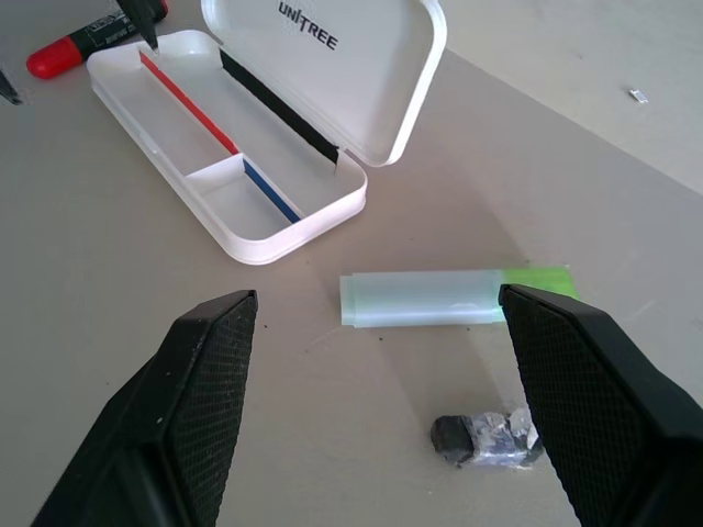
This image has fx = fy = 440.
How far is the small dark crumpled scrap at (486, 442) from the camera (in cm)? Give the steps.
Real size ~ 1.8 cm
Edge pixels: (483, 413), (489, 464)
Apparent size = sqrt((489 - 483)**2 + (464 - 413)**2) = 51 px
Depth = focal length * real size / apparent size = 440 * 1.8 / 51 = 15.5 cm
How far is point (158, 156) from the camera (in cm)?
23.7
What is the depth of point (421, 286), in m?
0.198
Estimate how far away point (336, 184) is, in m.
0.245
